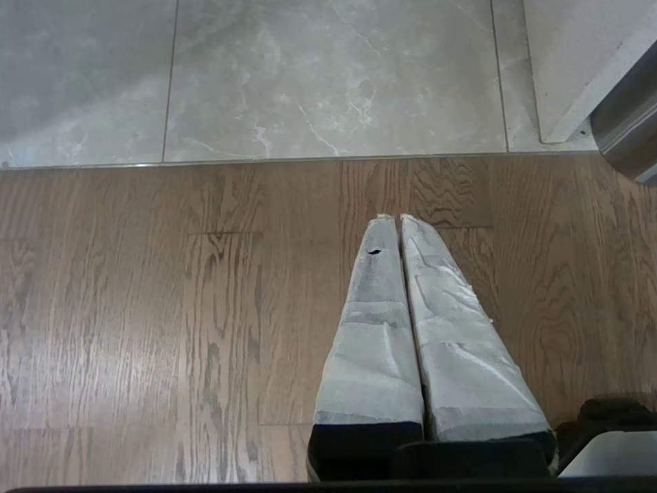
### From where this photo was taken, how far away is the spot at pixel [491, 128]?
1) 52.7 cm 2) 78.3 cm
2

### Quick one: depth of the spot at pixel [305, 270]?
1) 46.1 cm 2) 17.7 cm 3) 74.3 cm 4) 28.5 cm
3

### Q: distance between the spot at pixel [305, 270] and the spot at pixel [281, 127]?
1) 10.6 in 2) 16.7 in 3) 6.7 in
1

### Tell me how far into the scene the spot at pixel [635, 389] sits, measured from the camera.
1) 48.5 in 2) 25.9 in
2

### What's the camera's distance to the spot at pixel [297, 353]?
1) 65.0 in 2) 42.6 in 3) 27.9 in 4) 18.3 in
3

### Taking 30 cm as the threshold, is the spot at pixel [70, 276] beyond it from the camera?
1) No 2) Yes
2

